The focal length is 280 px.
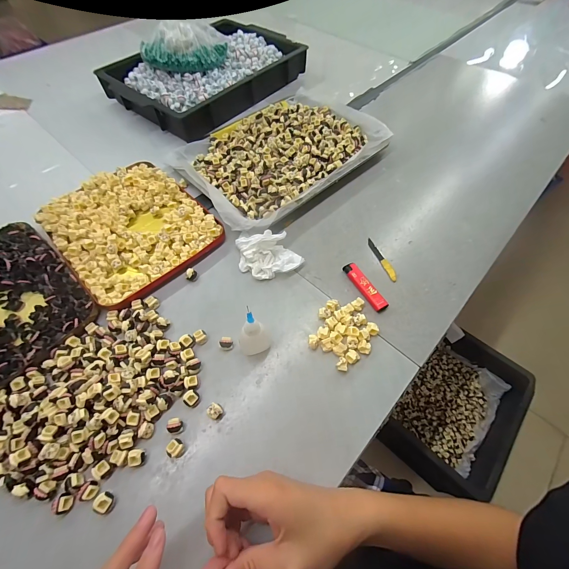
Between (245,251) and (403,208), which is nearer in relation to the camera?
(245,251)

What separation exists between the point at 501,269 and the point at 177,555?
2.04 m

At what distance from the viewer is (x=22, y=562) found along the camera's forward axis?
0.25 metres

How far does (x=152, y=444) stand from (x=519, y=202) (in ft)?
2.12

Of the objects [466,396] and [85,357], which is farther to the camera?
[466,396]

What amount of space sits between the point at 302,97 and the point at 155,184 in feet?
1.24

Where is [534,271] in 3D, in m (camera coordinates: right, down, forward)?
(1.368, -0.069, 1.545)

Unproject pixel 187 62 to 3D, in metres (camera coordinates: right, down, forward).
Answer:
(-0.196, -0.448, 0.570)

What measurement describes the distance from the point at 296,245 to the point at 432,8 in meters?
1.33

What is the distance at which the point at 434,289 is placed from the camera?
1.288ft

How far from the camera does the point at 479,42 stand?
103.2 centimetres

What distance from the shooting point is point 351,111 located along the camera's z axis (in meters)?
0.58

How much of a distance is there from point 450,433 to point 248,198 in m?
0.88

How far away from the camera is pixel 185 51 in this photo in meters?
0.56

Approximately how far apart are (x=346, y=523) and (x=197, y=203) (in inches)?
17.26

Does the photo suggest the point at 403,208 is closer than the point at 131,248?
No

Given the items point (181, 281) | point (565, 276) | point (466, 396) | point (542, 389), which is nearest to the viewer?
point (181, 281)

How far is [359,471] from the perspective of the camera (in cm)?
40.6

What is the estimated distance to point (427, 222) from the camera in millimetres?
460

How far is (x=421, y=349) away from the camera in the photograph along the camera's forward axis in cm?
34.7

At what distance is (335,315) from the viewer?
36.2cm

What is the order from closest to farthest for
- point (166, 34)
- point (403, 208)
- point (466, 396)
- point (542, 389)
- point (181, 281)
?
point (181, 281) → point (403, 208) → point (166, 34) → point (466, 396) → point (542, 389)

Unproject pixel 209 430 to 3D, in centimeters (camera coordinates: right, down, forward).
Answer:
(-8.0, 15.6, 30.2)
